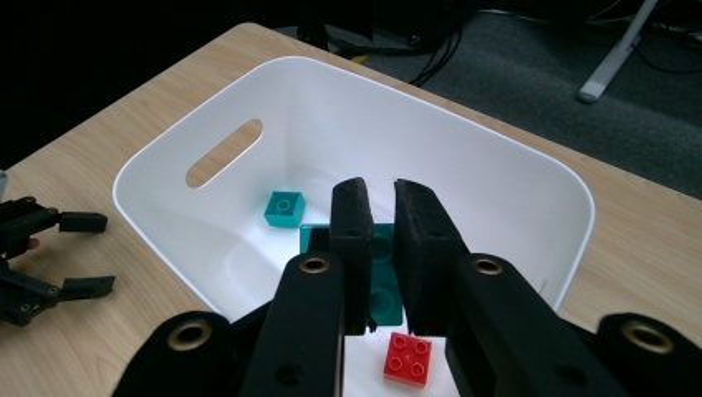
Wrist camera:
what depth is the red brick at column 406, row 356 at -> 27.0 centimeters
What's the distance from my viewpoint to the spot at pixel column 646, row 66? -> 145.7 centimeters
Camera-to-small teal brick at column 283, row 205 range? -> 36.1 centimeters
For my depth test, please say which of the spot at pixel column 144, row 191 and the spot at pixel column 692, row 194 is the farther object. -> the spot at pixel column 692, row 194
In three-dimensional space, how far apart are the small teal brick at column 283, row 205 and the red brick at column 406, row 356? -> 18.0 centimeters
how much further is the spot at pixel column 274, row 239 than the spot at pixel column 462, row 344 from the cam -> 28.8 centimeters
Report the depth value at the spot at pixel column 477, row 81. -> 149.2 centimeters
